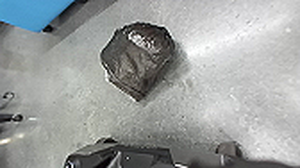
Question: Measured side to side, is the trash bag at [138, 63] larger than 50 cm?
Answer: No

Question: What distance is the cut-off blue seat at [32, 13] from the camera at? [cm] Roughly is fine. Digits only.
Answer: 110

